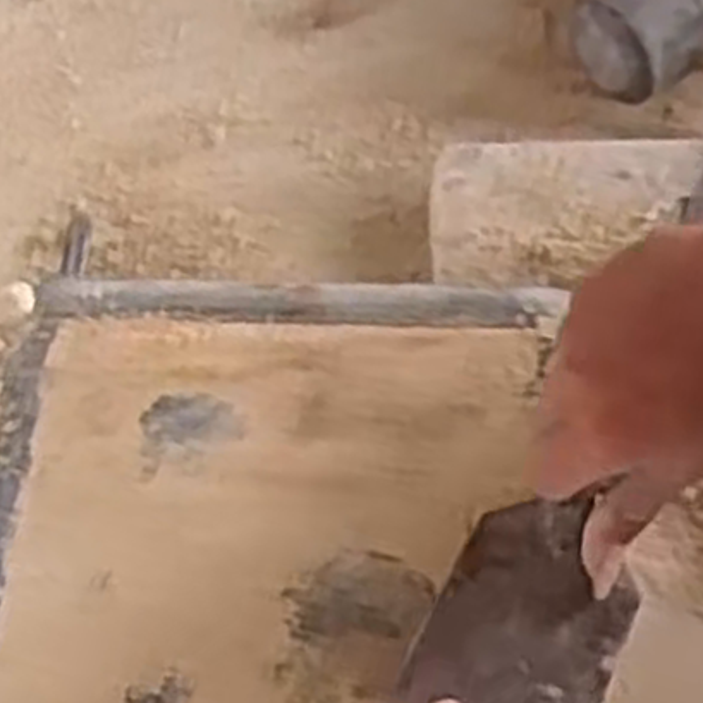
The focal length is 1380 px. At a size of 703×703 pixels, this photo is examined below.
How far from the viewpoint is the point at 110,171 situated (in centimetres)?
78.5

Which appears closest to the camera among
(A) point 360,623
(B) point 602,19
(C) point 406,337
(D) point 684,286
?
(D) point 684,286

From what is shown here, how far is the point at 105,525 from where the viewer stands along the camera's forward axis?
1.827 feet

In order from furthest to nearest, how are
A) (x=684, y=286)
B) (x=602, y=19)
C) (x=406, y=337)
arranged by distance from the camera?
(x=602, y=19) → (x=406, y=337) → (x=684, y=286)

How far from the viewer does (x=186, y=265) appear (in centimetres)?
75.0

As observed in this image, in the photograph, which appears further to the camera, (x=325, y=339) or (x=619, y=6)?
(x=619, y=6)

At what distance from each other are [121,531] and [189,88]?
0.337m

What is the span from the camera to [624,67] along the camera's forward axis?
735 millimetres

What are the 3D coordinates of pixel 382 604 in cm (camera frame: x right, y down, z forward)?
(1.2, 9.7, 53.1)

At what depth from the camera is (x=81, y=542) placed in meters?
0.554

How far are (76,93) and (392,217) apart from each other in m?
0.212

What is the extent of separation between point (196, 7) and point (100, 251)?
179 mm

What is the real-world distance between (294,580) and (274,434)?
6.2 cm

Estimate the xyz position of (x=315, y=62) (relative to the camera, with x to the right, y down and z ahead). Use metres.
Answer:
(-0.021, -0.169, 0.805)

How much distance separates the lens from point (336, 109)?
0.789 meters

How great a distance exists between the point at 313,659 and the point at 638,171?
0.336 meters

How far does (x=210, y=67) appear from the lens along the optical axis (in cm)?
81.0

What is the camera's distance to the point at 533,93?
78.6 cm

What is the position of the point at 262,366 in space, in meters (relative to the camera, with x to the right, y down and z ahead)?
(-0.037, 0.006, 0.581)

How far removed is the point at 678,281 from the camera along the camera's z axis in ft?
1.479

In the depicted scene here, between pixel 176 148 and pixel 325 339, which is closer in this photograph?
pixel 325 339

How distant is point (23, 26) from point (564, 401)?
514 millimetres

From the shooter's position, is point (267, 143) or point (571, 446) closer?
point (571, 446)
